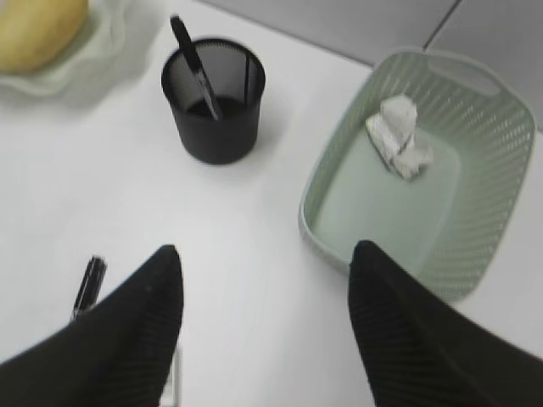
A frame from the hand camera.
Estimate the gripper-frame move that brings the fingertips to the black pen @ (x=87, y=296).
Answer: Left: 15.0 centimeters, down: 15.8 centimeters and forward: 19.0 centimeters
